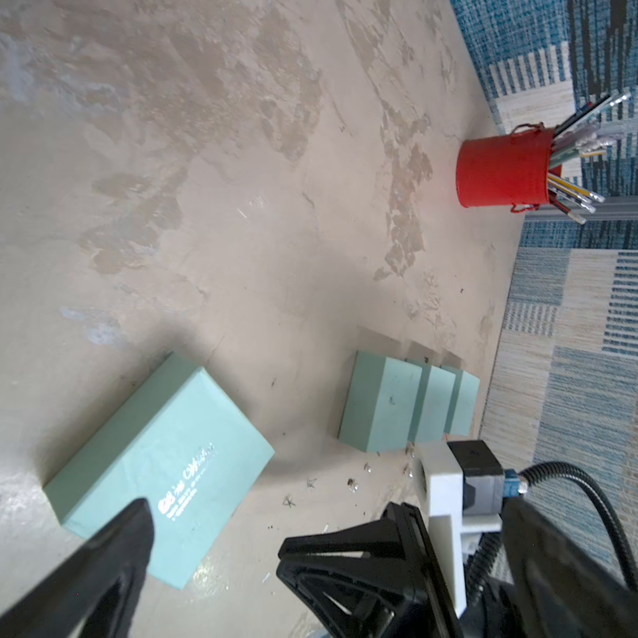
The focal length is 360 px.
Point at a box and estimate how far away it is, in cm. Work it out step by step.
Location: (178, 450)
Endpoints: (106, 422), (221, 529)
Size in pixels = √((221 − 106)² + (529 − 422)²) = 157 px
Physical size ≈ 8.9 cm
Distance from the camera = focal length × physical size ÷ size in pixels = 360 × 8.9 ÷ 157 = 20.4 cm
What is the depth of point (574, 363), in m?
0.74
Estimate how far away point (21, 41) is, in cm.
14.9
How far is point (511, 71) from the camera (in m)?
0.55
